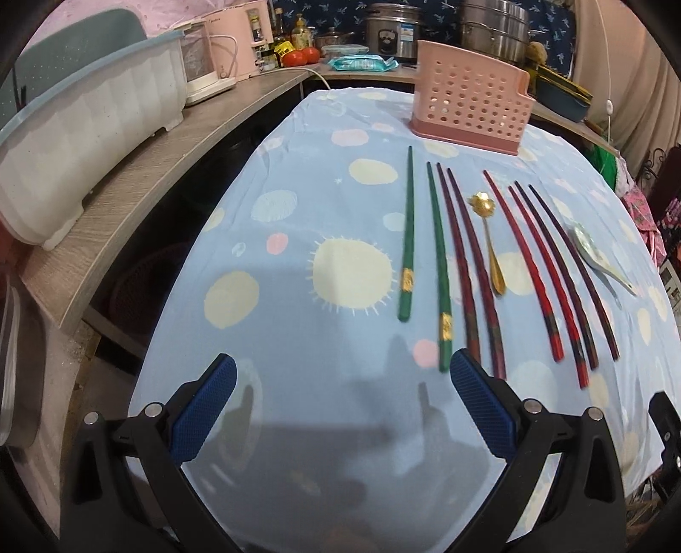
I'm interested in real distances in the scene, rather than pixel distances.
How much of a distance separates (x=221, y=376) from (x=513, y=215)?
0.29 metres

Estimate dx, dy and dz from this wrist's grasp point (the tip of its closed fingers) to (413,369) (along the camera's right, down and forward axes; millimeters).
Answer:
(45, 23, 21)

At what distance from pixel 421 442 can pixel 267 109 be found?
0.59 meters

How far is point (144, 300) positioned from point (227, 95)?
0.45 meters

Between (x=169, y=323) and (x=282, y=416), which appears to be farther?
(x=169, y=323)

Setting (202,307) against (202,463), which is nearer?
(202,463)

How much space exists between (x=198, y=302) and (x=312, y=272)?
0.10 metres

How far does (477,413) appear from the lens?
0.262ft

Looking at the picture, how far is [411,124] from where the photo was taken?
13.44 inches

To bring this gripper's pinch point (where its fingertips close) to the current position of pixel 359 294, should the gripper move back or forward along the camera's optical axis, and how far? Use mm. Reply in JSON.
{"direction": "forward", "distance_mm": 52}

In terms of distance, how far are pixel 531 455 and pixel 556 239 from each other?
0.876 ft

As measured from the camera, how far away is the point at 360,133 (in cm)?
32.1

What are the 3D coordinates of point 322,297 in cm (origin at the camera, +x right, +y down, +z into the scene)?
(-1.3, 1.5, 18.2)

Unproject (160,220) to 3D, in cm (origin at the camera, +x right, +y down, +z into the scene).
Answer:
(-44.9, -13.7, 52.9)

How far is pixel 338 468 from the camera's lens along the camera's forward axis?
118mm

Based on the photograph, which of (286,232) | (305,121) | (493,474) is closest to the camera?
(493,474)

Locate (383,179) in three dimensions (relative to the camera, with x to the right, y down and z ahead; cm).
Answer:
(4.4, -10.1, 26.0)

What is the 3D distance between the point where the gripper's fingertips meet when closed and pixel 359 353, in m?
0.03

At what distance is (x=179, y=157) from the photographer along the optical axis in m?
0.24

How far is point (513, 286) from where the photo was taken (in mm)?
182

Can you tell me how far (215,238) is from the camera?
0.22 meters

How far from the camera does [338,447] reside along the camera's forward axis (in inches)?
4.95

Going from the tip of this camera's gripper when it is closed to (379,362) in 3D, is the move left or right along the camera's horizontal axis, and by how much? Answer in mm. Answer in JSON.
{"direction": "right", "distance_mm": 24}

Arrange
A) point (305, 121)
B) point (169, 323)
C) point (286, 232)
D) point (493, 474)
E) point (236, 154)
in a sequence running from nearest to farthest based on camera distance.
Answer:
point (493, 474)
point (169, 323)
point (286, 232)
point (305, 121)
point (236, 154)

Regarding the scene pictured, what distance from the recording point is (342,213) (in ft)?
0.76

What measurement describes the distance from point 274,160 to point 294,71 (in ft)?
1.48
